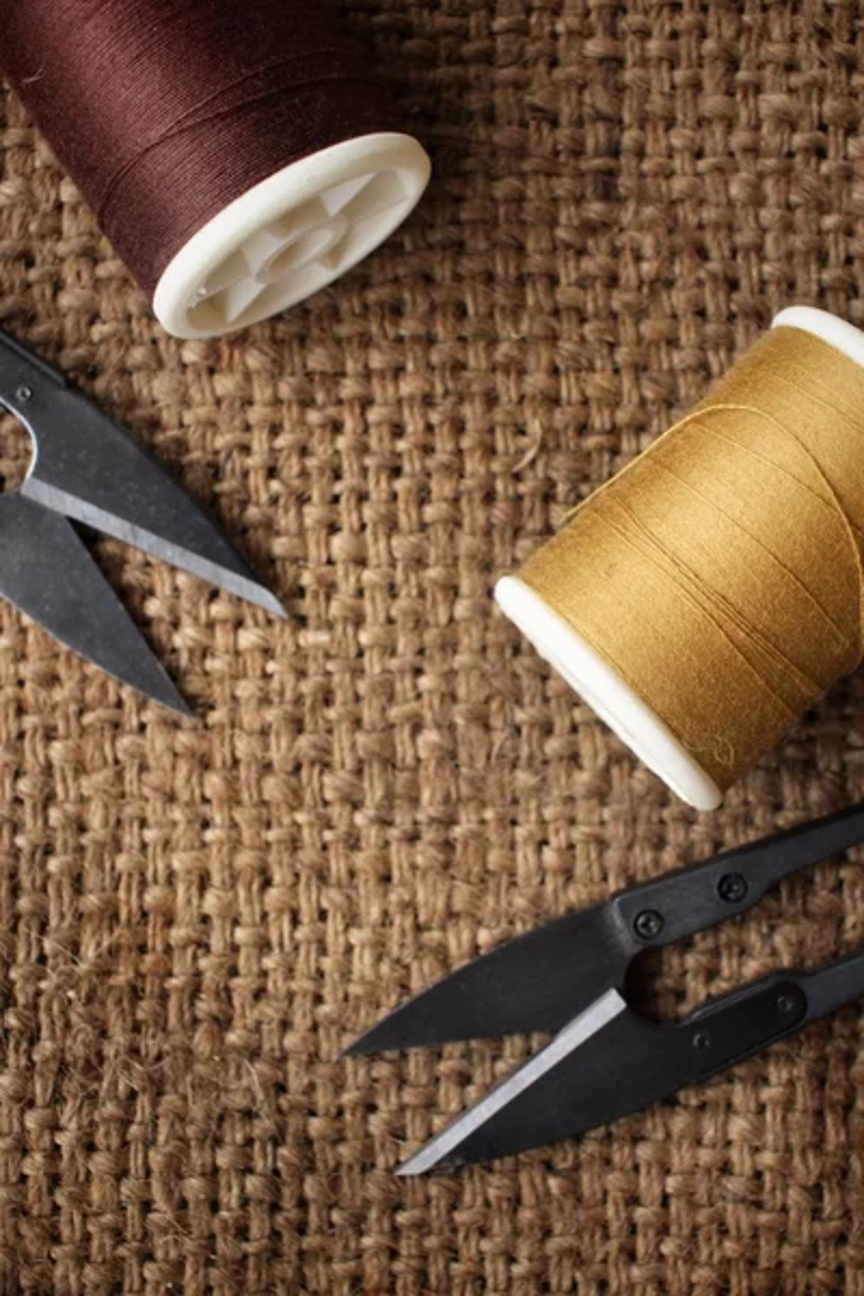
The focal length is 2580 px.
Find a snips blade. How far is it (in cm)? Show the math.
Location: (623, 1068)
Endpoints: (398, 1171), (860, 968)
Apparent size = √((860 − 398)² + (1171 − 968)²) = 505 px
True size ≈ 4.7 cm
Depth = focal length × true size / apparent size = 2580 × 4.7 / 505 = 24.0 cm
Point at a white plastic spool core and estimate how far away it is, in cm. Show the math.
Location: (290, 236)
Endpoints: (160, 320), (422, 150)
Apparent size = √((422 − 160)² + (320 − 150)²) = 312 px
True size ≈ 2.8 cm
Depth = focal length × true size / apparent size = 2580 × 2.8 / 312 = 23.2 cm
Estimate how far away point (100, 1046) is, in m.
0.25
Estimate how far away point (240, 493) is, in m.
0.25
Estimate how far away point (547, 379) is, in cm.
24.7
